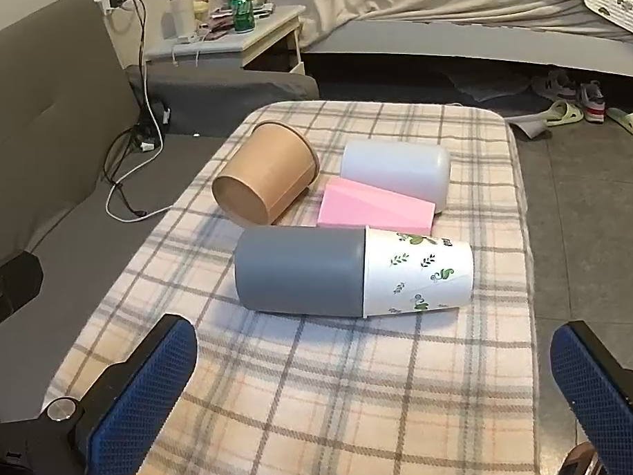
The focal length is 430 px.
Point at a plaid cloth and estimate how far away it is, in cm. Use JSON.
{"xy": [347, 411], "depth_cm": 27.2}
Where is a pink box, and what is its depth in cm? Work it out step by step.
Pixel: (376, 209)
Edges: (322, 199), (432, 221)
Apparent size = sqrt((432 - 322)^2 + (221 - 199)^2) = 112 px
Actual size: about 9.6 cm
Distance from the camera = focal length * actual size / apparent size = 430 * 9.6 / 112 = 36.9 cm
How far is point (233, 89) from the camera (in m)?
0.960
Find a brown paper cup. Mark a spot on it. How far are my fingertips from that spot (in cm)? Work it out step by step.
Where the fingertips would meet: pixel (379, 313), depth: about 12.9 cm
Brown paper cup: pixel (267, 180), depth: about 39.9 cm
Ahead = object depth - fingertip depth = 39.9 - 12.9 = 27.0 cm
Right of the fingertips: about -10.5 cm
Down from the fingertips: about -5.1 cm
Straight-line distance = sqrt(ahead^2 + right^2 + down^2) = sqrt(27.0^2 + (-10.5)^2 + (-5.1)^2) = 29.4 cm
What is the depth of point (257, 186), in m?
0.391
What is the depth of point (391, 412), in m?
0.270
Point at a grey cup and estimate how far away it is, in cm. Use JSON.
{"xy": [300, 270], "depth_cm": 30.4}
